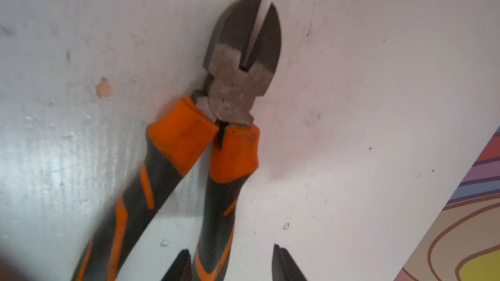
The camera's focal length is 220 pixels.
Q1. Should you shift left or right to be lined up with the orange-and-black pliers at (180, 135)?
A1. left

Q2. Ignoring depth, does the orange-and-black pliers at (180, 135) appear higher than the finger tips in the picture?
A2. yes

